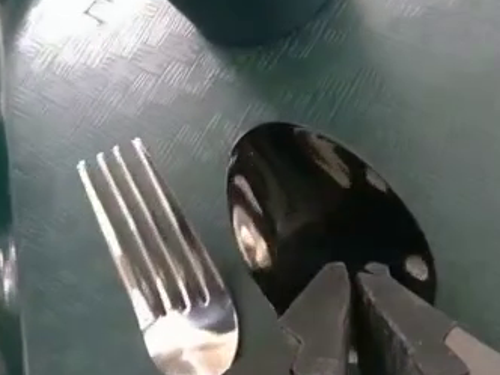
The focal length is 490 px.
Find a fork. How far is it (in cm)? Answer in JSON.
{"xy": [185, 314], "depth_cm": 13.9}
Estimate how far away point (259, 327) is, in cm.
13.7
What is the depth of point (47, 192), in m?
0.16
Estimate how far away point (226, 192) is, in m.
0.13
